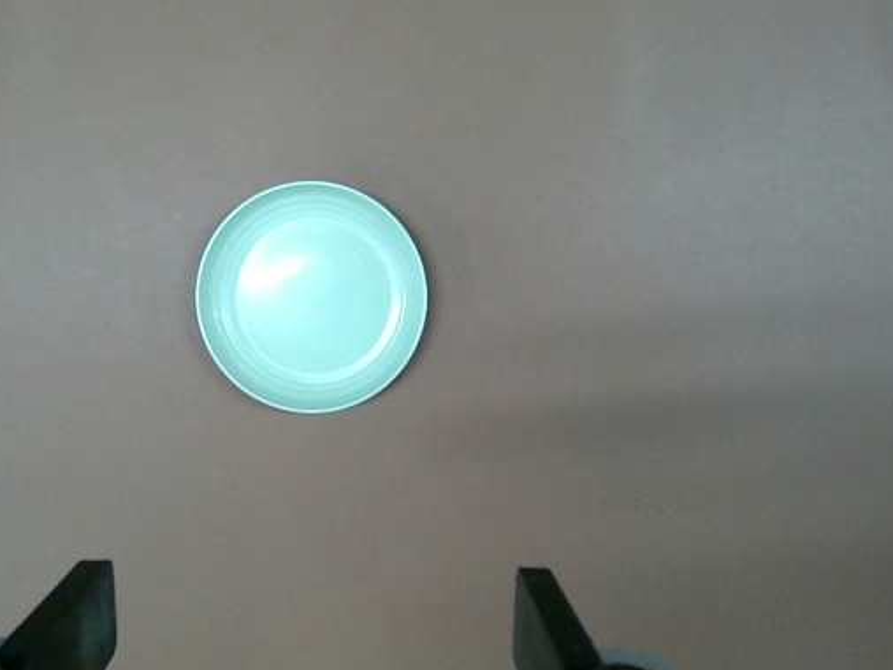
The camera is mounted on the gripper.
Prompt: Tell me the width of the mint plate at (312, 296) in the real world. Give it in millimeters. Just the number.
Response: 201

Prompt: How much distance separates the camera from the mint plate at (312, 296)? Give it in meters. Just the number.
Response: 0.609

